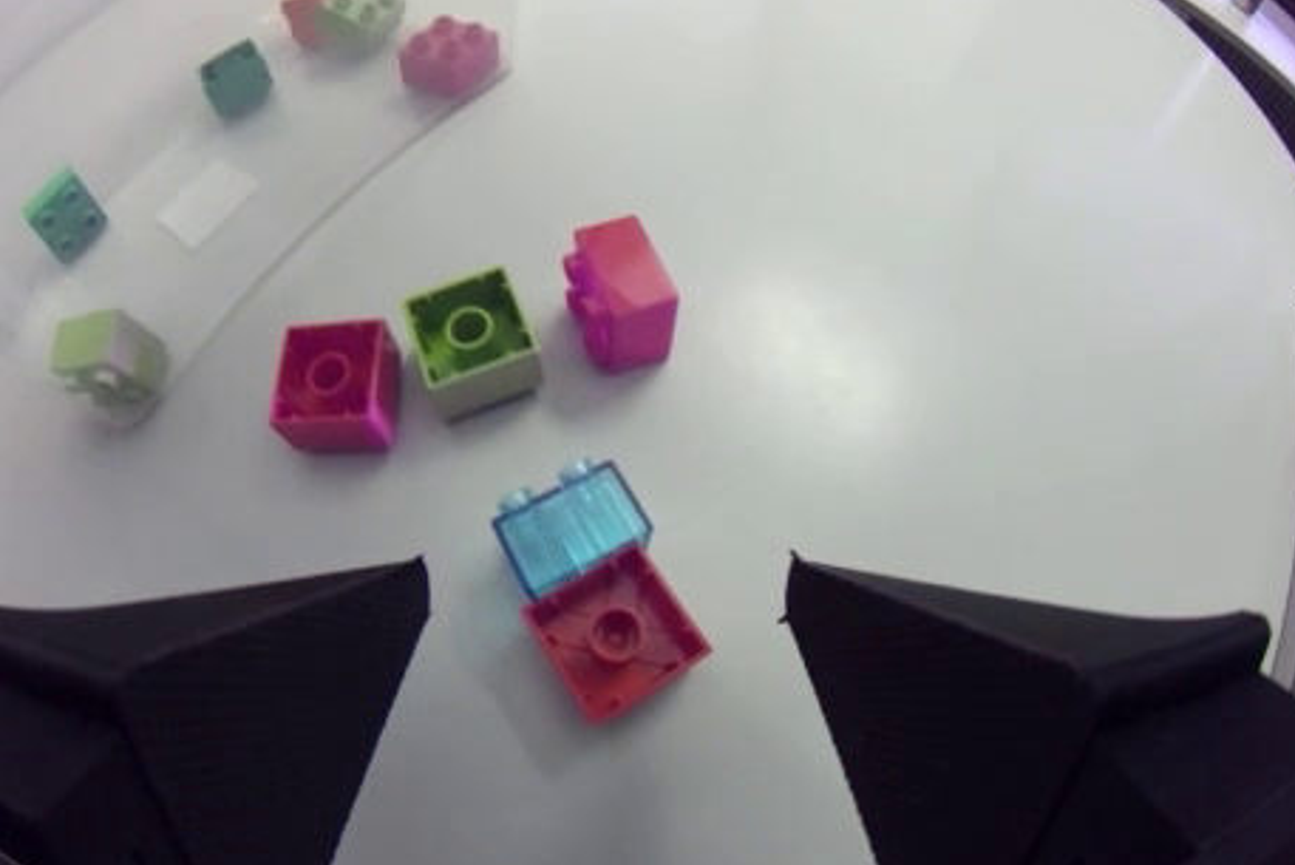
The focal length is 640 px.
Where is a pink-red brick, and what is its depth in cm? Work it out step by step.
Location: (619, 293)
Edges: (598, 225), (645, 367)
Span in pixels = √((645 − 598)² + (367 − 225)²) = 150 px
Actual span ≈ 4.3 cm
Distance from the camera = focal length × actual span ÷ span in pixels = 640 × 4.3 ÷ 150 = 18.3 cm
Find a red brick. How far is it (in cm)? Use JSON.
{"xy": [616, 642], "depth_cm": 14.3}
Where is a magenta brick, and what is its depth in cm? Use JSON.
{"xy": [332, 387], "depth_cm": 17.4}
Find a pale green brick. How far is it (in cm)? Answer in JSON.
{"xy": [109, 364], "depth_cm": 15.7}
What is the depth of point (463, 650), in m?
0.157
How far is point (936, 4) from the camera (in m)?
0.311
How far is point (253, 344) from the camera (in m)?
0.197
